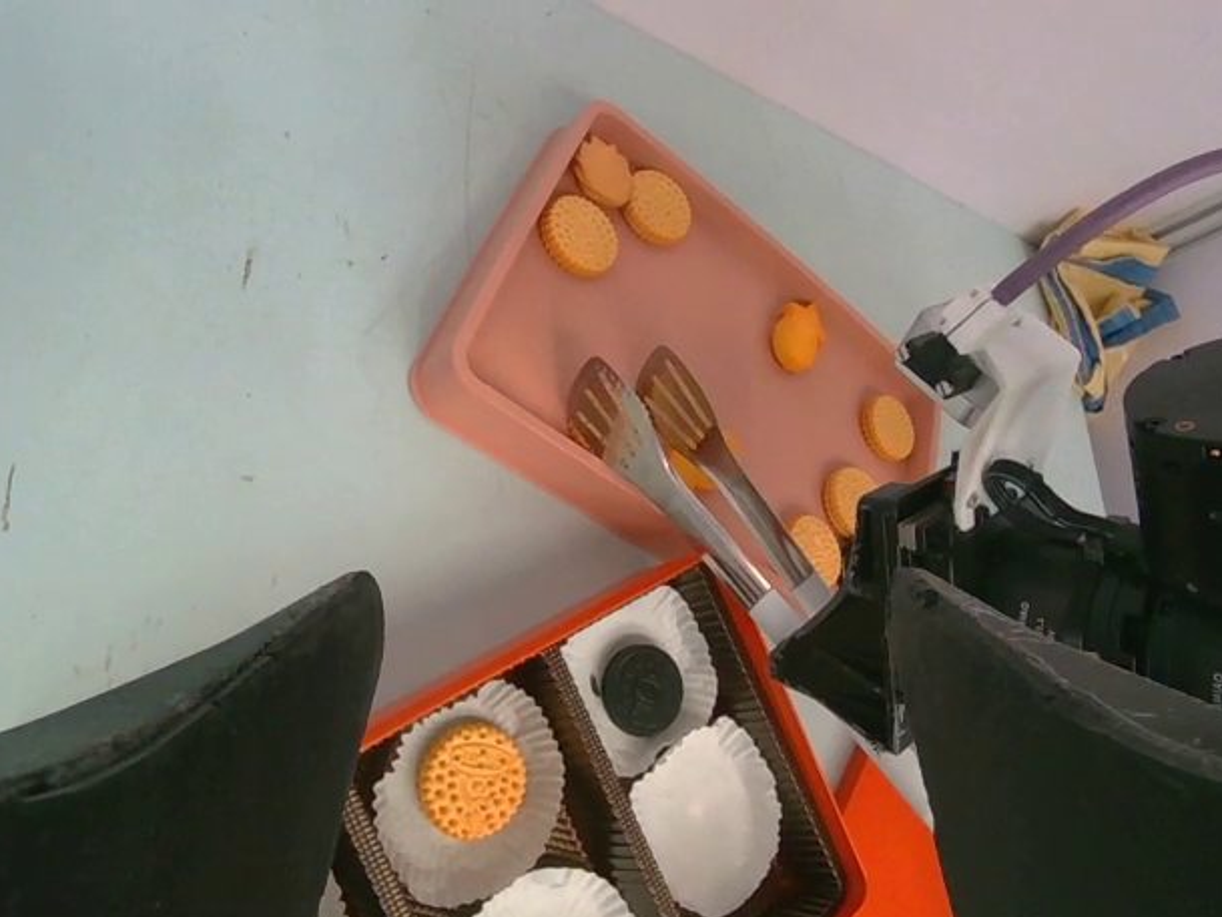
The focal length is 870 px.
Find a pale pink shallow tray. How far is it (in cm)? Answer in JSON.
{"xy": [693, 295], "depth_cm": 54.1}
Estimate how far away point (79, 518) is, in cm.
32.7
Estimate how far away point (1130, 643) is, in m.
0.261
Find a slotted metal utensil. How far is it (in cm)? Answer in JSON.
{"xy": [677, 400], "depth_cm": 46.6}
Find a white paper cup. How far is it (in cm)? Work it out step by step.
Location: (705, 801)
Opposite edges: (678, 746), (751, 893)
Apparent size = sqrt((751 - 678)^2 + (893 - 746)^2) = 164 px
Actual size ≈ 8.9 cm
Depth = focal length * actual size / apparent size = 870 * 8.9 / 164 = 47.2 cm
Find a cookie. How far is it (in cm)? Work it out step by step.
Location: (470, 767)
Opposite edges: (471, 721), (471, 839)
Apparent size = 839 - 721 = 118 px
Actual size ≈ 5.0 cm
Depth = focal length * actual size / apparent size = 870 * 5.0 / 118 = 36.9 cm
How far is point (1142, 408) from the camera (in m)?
0.222
